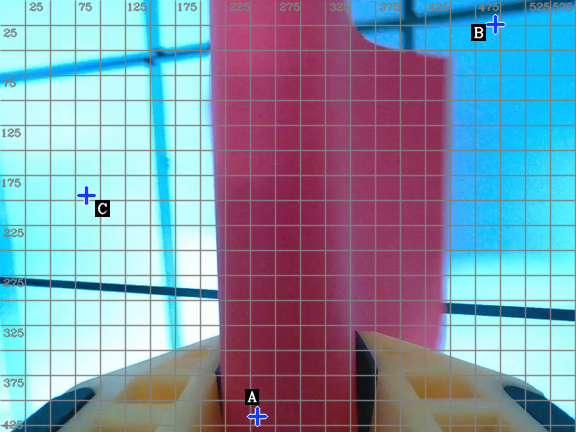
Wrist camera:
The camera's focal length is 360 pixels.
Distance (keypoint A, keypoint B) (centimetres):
13.2
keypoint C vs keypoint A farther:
keypoint C
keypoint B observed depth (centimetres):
11.3
